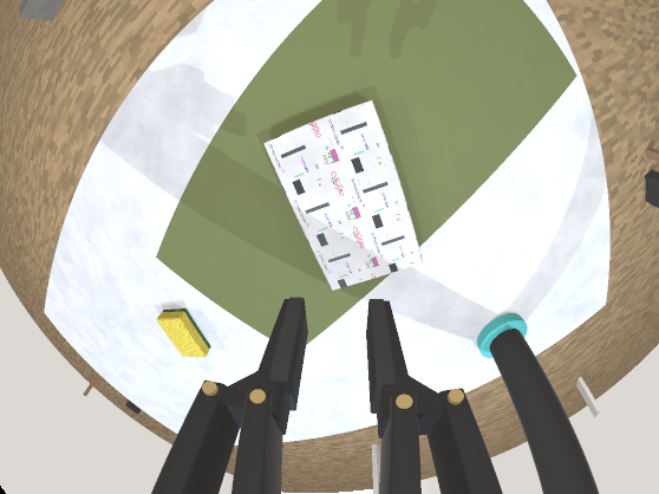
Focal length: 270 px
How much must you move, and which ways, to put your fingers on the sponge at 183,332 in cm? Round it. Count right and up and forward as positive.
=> -25, -22, 16
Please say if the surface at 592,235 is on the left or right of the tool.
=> right
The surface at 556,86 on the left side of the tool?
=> no
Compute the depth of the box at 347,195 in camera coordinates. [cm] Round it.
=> 26
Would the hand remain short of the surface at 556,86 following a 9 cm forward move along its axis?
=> yes
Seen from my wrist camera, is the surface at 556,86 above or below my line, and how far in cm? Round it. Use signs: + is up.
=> 14
